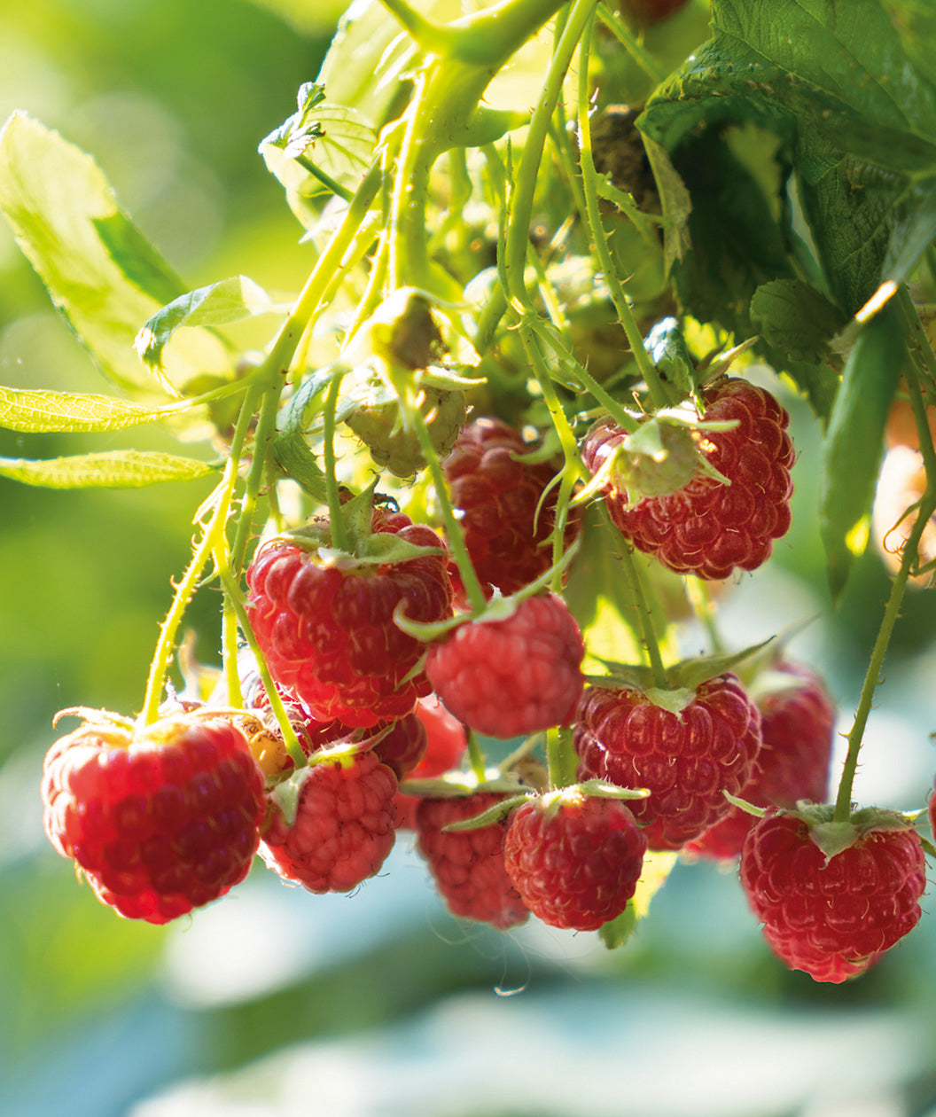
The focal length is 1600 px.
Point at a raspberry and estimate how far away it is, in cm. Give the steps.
Location: (154, 812)
Opposite edges: (42, 787), (257, 832)
Apparent span = √((257 - 42)² + (832 - 787)²) = 220 px
Real span ≈ 2.1 cm
Distance from the camera = focal length · real span / apparent span = 1600 · 2.1 / 220 = 15.3 cm
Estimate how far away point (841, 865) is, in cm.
18.3
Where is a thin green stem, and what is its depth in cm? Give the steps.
Location: (602, 236)
Opposite edges: (585, 25), (659, 407)
Apparent span = √((659 - 585)² + (407 - 25)²) = 389 px
Real span ≈ 3.9 cm
Distance from the camera = focal length · real span / apparent span = 1600 · 3.9 / 389 = 16.0 cm
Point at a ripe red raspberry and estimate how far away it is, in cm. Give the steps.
Location: (347, 623)
Opposite edges: (261, 648), (450, 597)
Apparent span = √((450 - 261)² + (648 - 597)²) = 196 px
Real span ≈ 2.0 cm
Distance from the camera = focal length · real span / apparent span = 1600 · 2.0 / 196 = 16.3 cm
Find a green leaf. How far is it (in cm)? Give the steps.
Location: (857, 442)
Opposite edges: (832, 594), (888, 306)
Apparent span = √((888 - 832)² + (594 - 306)²) = 293 px
Real span ≈ 2.8 cm
Distance from the camera = focal length · real span / apparent span = 1600 · 2.8 / 293 = 15.3 cm
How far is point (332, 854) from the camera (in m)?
0.170
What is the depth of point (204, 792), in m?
0.154
